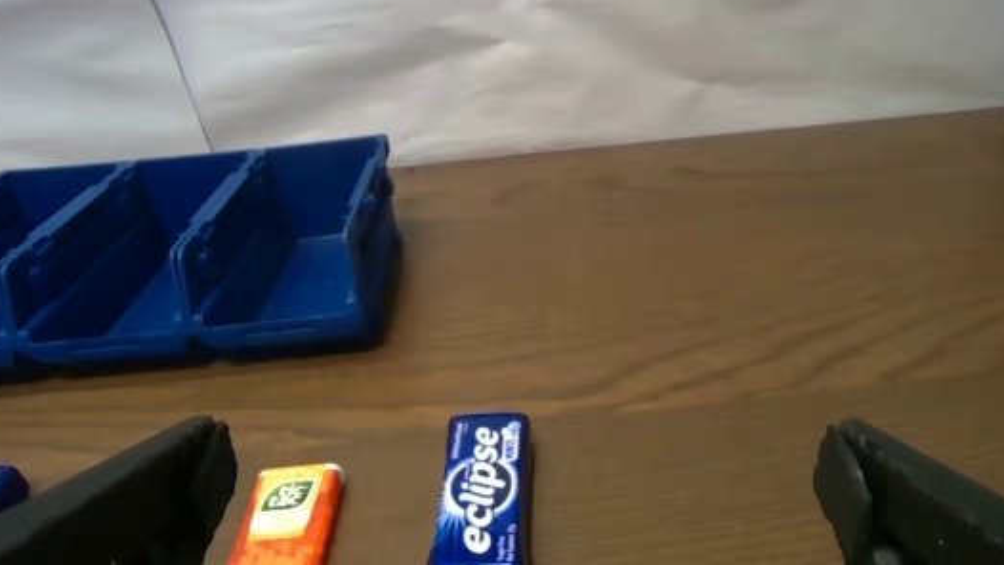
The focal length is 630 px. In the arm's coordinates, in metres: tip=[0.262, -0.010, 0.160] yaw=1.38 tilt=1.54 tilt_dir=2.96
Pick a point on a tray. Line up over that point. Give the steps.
Tray: at (176, 260)
Spot straight below the gripper: below the picture
Error right in the picture ≈ -0.213 m
Error up in the picture ≈ 0.216 m
Picture right, in the arm's axes = (cos(yaw), sin(yaw)) = (cos(1.38), sin(1.38)) = (0.190, 0.982)
Picture up, in the arm's axes = (-sin(yaw), cos(yaw)) = (-0.982, 0.190)
Move = error right × picture right + error up × picture up = -0.213 × (0.190, 0.982) + 0.216 × (-0.982, 0.190) = (-0.253, -0.168) m
Goal = tip + move = (0.262, -0.010) + (-0.253, -0.168) = (0.009, -0.178) m
Distance to move = √((-0.253)² + (-0.168)²) = 0.304 m
Lined up before the move (within 0.02 m)? 0.304 ≥ 0.02, so no
